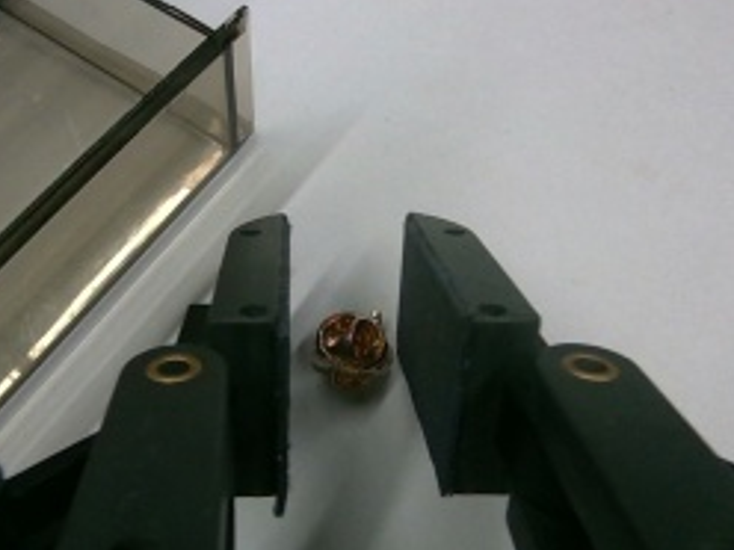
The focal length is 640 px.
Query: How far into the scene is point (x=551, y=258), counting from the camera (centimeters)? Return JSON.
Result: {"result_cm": 12.4}
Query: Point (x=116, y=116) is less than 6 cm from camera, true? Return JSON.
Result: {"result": false}
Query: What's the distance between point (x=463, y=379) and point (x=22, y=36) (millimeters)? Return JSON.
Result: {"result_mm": 124}
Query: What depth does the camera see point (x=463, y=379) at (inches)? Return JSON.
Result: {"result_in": 2.8}
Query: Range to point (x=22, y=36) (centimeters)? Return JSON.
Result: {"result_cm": 13.5}
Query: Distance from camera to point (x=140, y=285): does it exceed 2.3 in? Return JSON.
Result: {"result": true}
